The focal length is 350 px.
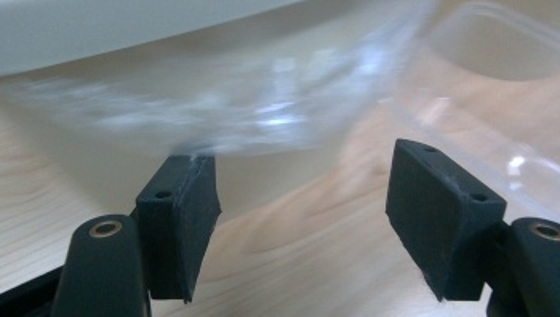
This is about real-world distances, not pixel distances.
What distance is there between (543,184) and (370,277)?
128 mm

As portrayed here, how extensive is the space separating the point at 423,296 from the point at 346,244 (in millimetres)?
45

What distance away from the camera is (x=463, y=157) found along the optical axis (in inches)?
8.73

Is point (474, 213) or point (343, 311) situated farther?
point (343, 311)

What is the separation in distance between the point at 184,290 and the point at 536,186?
224 mm

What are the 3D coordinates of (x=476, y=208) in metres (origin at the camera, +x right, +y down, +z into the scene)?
(0.040, 0.010, 0.072)

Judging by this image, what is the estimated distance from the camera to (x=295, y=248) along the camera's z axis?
7.25 inches

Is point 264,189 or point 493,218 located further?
point 264,189

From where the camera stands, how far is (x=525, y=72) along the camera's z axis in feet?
0.835

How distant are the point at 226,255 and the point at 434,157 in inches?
4.84

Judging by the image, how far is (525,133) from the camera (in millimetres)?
235

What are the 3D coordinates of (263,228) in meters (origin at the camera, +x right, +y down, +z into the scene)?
(-0.009, 0.038, 0.189)

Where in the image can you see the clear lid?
[524, 122]

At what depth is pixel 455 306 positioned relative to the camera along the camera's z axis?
0.174 metres

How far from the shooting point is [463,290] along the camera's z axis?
78mm

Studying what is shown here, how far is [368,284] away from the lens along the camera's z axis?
6.97 inches

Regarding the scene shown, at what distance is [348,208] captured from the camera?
0.198 metres
